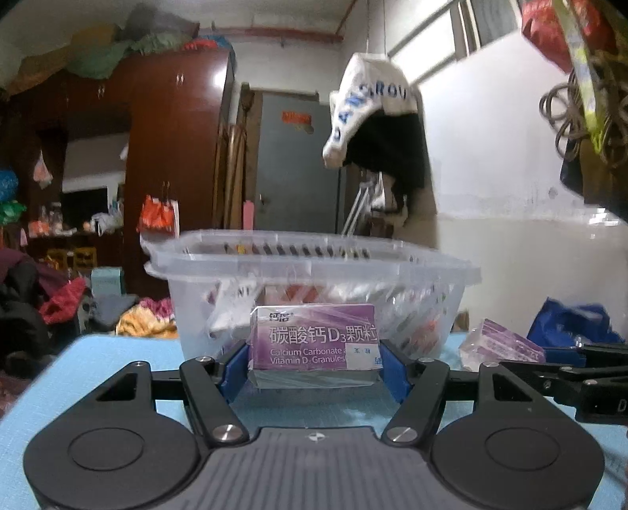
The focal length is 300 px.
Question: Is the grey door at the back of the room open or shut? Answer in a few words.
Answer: It is shut

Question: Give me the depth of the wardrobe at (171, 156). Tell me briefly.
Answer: Estimated at 6.9 ft.

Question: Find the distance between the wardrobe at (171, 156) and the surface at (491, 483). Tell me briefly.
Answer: About 8.3 ft, straight-line.

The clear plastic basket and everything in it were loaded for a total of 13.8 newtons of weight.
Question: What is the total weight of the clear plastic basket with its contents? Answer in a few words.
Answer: 13.8 newtons

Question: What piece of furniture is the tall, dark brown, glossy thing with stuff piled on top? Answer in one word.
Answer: Wardrobe

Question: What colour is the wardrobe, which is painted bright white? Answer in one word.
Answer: Brown

